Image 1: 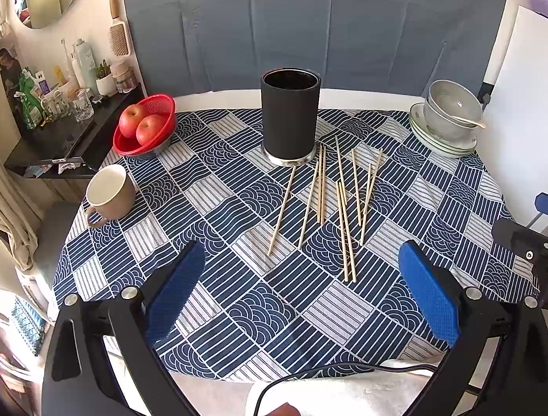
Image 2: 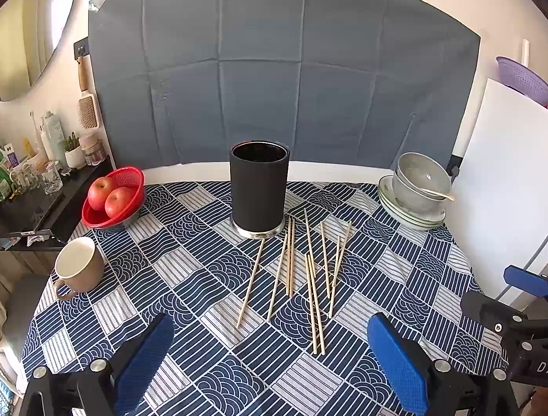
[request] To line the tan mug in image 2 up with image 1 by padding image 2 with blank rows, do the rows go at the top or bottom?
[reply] bottom
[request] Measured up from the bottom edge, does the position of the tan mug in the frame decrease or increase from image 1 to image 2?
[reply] decrease
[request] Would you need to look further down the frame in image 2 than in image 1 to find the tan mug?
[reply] yes
